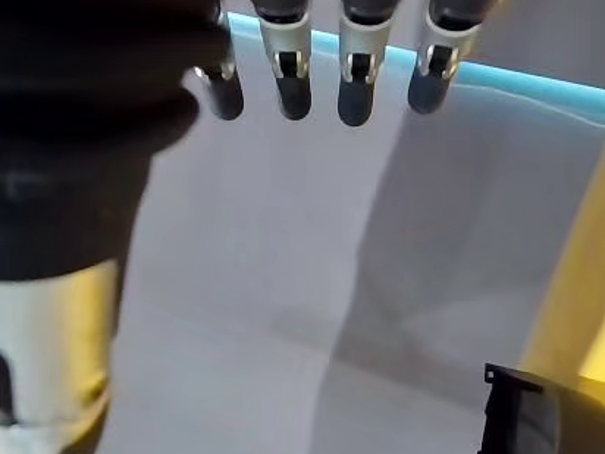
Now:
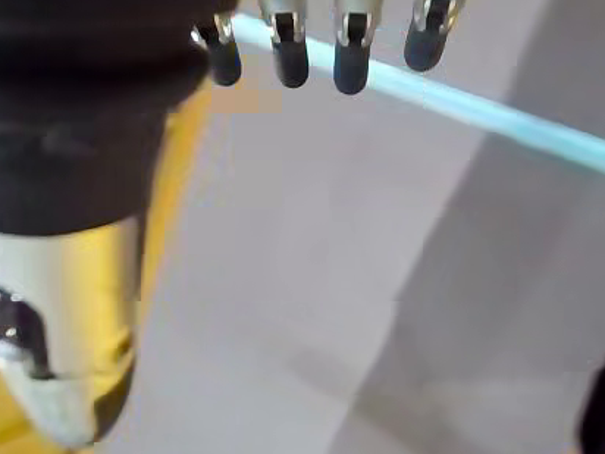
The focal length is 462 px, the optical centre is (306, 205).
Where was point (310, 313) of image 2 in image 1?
[278, 276]
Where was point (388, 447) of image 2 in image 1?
[371, 383]
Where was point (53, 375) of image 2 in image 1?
on the gripper
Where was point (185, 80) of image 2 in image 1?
on the gripper
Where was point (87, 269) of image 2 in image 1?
on the gripper
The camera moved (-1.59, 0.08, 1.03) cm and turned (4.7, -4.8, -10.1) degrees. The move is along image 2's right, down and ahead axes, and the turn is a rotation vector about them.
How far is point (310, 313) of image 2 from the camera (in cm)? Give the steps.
In image 1: (278, 276)
Lens distortion: small
Corrected for the turn = (278, 276) rotated by (-4.7, 4.8, 10.1) degrees = (301, 312)
Disparity in x = 301 - 310 = -9 px, too small to triangulate
Estimated depth ≈ 76.2 cm
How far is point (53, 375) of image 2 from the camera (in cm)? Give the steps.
In image 1: it moves with the camera, so can't triangulate
Estimated depth ≈ 8.8 cm
